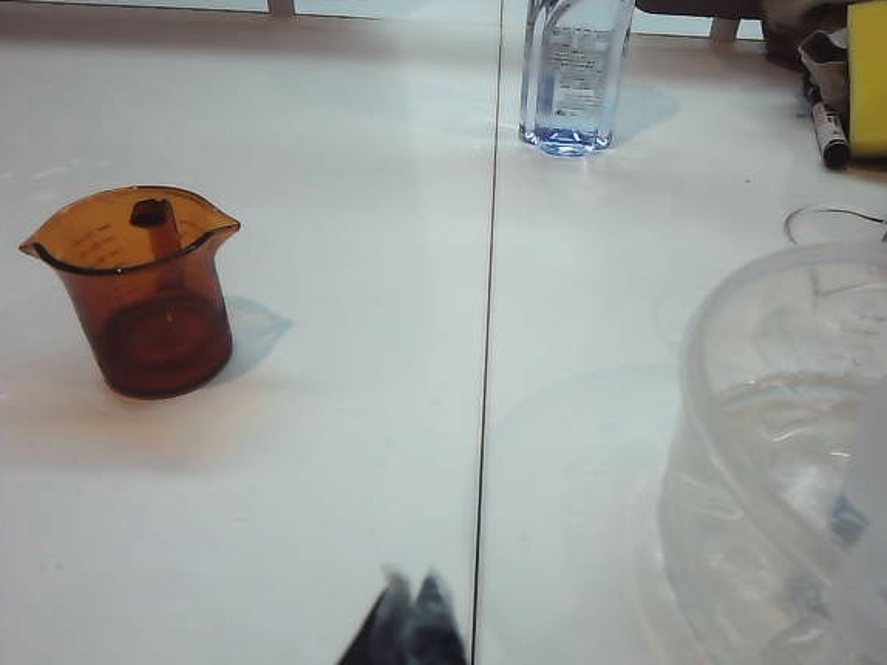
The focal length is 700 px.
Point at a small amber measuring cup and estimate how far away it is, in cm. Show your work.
Pixel: (130, 249)
Endpoints: (101, 192), (217, 371)
Apparent size = √((217 - 101)² + (371 - 192)²) = 213 px
Real size ≈ 7.9 cm
Distance from the camera = focal length × real size / apparent size = 700 × 7.9 / 213 = 26.0 cm
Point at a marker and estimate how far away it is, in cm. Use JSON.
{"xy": [832, 139], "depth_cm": 43.3}
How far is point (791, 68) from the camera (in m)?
0.572
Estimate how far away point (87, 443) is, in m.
0.252
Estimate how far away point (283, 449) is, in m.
0.253
